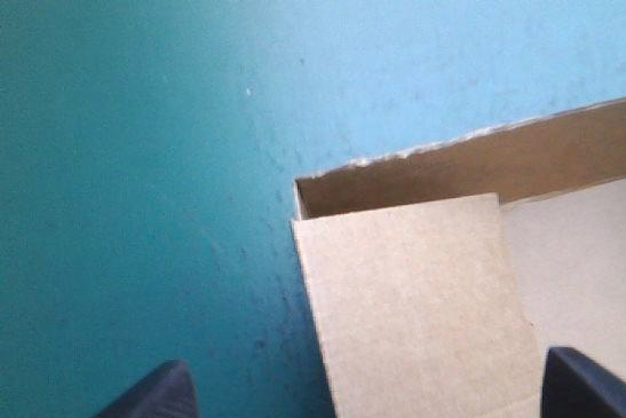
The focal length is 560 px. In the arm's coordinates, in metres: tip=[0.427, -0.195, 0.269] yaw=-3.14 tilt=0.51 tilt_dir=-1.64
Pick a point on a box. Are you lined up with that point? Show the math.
Box: pixel (424, 332)
Where the gripper would land: (357, 368)
Offset right in the picture: about 0.027 m
Offset up in the picture: about 0.013 m
Picture right, in the arm's axes = (cos(yaw), sin(yaw)) = (cos(-3.14), sin(-3.14)) = (-1.000, -0.002)
Picture up, in the arm's axes = (-sin(yaw), cos(yaw)) = (0.002, -1.000)
Move = offset right * picture right + offset up * picture up = 0.027 * (-1.000, -0.002) + 0.013 * (0.002, -1.000) = (-0.027, -0.013) m
Target = tip + move = (0.427, -0.195) + (-0.027, -0.013) = (0.400, -0.208) m
Length of the move = sqrt((-0.027)^2 + (-0.013)^2) = 0.030 m
Lined up (within 0.02 m)? 0.030 >= 0.02, so no
